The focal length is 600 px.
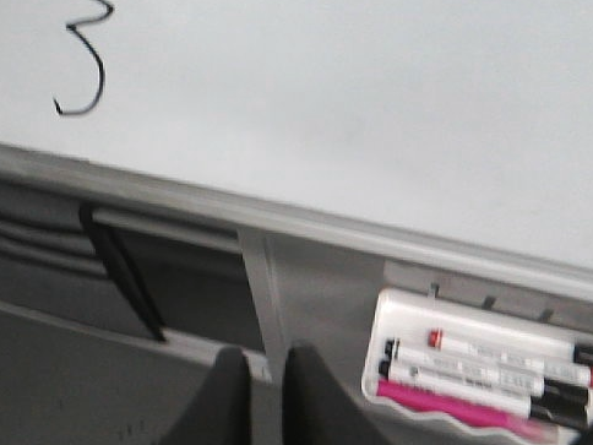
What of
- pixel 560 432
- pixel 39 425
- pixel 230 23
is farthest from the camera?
pixel 39 425

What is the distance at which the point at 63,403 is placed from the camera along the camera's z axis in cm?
115.4

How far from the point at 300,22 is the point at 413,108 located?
7.1 centimetres

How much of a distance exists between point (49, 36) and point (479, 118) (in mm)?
241

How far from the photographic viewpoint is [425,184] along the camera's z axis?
32.3 cm

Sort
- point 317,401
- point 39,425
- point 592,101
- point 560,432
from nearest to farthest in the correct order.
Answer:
1. point 317,401
2. point 592,101
3. point 560,432
4. point 39,425

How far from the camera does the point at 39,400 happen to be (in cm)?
116.0

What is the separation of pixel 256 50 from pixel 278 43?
0.042ft

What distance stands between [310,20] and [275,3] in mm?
20

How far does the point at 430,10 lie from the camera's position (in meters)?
0.285

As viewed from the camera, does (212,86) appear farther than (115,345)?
No

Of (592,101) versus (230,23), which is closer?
(592,101)

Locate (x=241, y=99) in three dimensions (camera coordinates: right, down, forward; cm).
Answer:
(-3.0, -6.7, 32.8)

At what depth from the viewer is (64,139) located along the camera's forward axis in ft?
1.214

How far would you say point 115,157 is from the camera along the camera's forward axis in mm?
366

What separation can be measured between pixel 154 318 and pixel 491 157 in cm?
47.9

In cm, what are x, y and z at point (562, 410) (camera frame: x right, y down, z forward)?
(18.7, 13.2, 43.4)

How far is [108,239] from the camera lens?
1.749ft

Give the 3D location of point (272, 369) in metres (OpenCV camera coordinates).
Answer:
(-0.028, 0.174, 0.710)

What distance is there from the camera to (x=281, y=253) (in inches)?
18.09

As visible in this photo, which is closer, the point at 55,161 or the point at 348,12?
the point at 348,12

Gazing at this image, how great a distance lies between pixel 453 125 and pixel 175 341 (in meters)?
0.519

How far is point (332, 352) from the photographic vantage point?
2.023ft
